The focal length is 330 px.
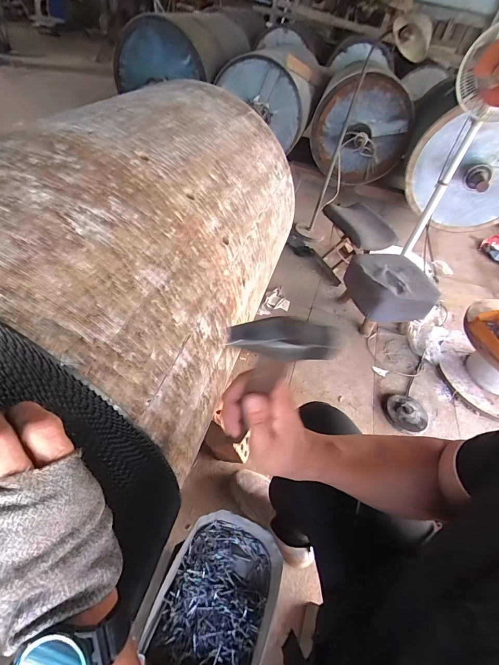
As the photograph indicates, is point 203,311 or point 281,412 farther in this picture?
point 203,311

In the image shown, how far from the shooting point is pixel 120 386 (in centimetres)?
35.1

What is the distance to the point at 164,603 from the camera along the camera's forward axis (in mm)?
413

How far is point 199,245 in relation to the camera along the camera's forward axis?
521 millimetres

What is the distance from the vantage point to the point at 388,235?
4.839 feet

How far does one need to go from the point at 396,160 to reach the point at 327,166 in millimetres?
442

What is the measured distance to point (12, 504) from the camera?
0.625 ft

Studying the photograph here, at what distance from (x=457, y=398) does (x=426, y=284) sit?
0.449m

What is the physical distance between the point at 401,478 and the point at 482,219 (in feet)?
6.383

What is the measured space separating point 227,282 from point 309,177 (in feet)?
6.680

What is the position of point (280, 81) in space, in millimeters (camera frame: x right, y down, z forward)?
(168, -1337, 1758)

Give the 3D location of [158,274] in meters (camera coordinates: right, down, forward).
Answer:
(-0.121, -0.077, 0.437)

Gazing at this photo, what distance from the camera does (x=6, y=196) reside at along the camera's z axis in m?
0.366

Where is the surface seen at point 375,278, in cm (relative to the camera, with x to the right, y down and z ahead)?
(47.9, -20.5, 125.7)

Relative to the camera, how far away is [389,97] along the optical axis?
1800 mm

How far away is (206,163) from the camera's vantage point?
62.0cm

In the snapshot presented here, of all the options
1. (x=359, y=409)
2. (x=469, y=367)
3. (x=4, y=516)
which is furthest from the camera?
(x=469, y=367)

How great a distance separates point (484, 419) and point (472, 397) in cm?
8.8

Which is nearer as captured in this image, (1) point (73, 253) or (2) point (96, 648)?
(2) point (96, 648)

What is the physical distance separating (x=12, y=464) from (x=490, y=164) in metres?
2.163

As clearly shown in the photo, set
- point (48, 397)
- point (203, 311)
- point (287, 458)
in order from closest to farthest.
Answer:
point (48, 397) → point (287, 458) → point (203, 311)

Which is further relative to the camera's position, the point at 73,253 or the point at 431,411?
the point at 431,411

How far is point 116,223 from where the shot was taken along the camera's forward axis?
423mm
